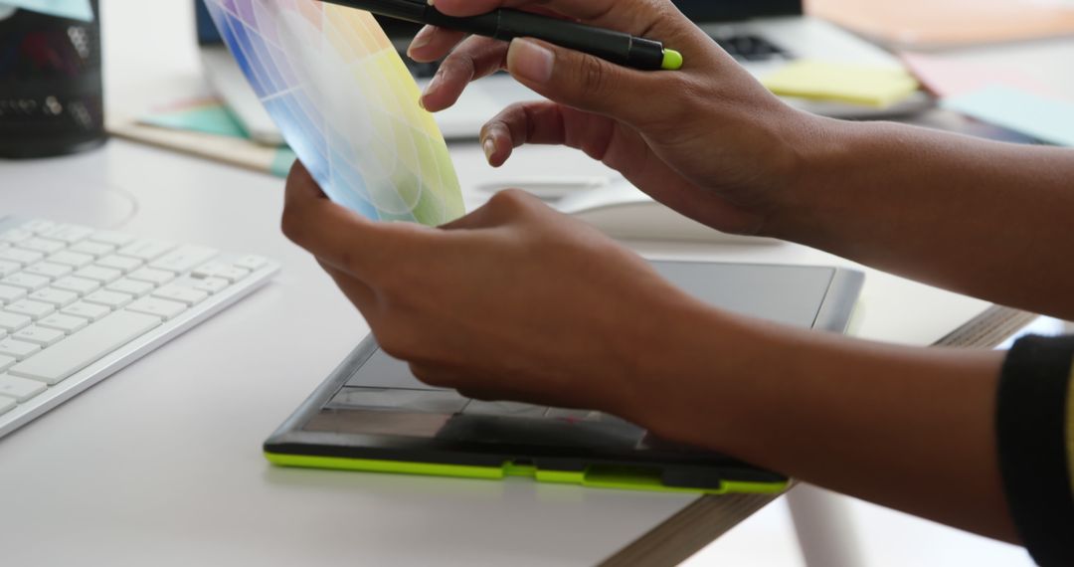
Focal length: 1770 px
does the tablet sit closer to the lens than the yellow sticky note seen at [842, 83] does
Return a boolean. True
Measure how far the keyboard key seen at [85, 347] and the surface at [666, 183] are from each other. Answer in a sentence. Measured point to point, the keyboard key seen at [85, 347] and the surface at [666, 183] are 26.3 centimeters apart.
What is the direct line distance between the tablet seen at [544, 434] and the surface at [578, 425]? Answer in a sentence. The segment joining the tablet seen at [544, 434] and the surface at [578, 425] has a length of 1.3 centimeters.
What's the distance to the surface at [578, 425] from the camera position? Answer in a sentence. Looking through the camera, the surface at [578, 425] is about 61.6 centimeters away.
Which object, the surface at [471, 348] or the keyboard key seen at [85, 347], has more distance to the camera? Answer in a sentence. Ranking the surface at [471, 348] and the keyboard key seen at [85, 347] by depth, the farther comes out as the keyboard key seen at [85, 347].
Give me the range from the camera to the surface at [670, 398]. Answer in a sentence. The camera is separated from the surface at [670, 398] by 58.7 centimeters.
Range to the surface at [666, 183]? Answer in a sentence. The z-distance from the camera to the surface at [666, 183] is 78.9 centimeters.
Roughly how far is the yellow sticky note seen at [842, 83] from the surface at [471, 348] in the actual scene? Answer in a sentence. Measured point to point, the yellow sticky note seen at [842, 83] and the surface at [471, 348] are 52.2 centimeters apart.
